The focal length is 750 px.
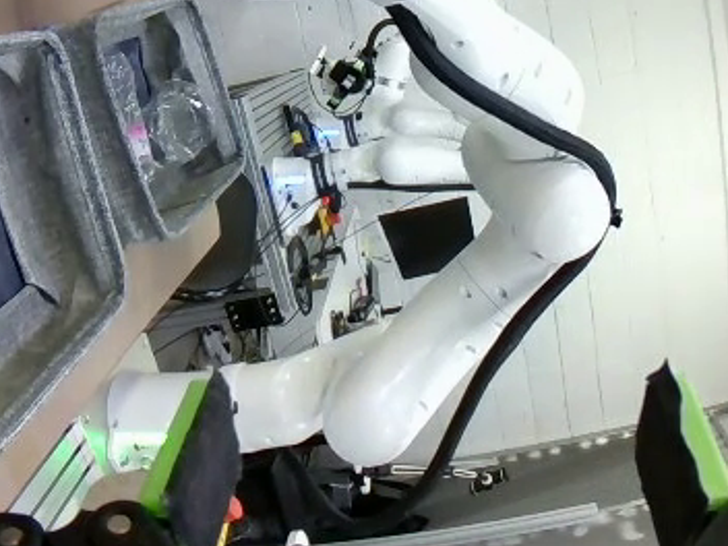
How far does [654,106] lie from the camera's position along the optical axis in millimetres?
3244

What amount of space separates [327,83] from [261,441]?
3.682ft

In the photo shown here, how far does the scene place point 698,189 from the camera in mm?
3349

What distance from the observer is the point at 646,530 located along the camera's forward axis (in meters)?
3.29

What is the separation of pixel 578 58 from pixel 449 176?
5.439ft

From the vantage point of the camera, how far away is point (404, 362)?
83.4 centimetres

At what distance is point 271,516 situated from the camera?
2.64 m

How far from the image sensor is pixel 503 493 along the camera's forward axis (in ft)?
12.63

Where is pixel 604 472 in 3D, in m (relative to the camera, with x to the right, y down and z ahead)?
(1.262, 1.080, 3.770)

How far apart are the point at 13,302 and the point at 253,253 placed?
1.11 metres

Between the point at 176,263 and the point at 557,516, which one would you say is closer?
the point at 176,263

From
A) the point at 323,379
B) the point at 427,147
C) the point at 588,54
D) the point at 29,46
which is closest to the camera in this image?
the point at 29,46

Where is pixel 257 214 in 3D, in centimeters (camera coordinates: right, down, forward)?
(-24.2, -13.1, 169.2)

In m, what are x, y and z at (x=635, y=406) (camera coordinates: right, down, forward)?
(1.452, 0.741, 3.838)

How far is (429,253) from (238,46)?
1394 mm

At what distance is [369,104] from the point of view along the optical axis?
212.0 cm

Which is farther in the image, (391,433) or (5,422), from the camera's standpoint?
(391,433)

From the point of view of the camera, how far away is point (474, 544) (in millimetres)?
3546

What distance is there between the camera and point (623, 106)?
3264mm

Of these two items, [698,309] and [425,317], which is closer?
[425,317]

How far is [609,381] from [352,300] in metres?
1.87

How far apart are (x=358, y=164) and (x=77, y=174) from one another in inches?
58.59

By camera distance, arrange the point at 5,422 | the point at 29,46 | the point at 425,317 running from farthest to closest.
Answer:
the point at 425,317 → the point at 29,46 → the point at 5,422
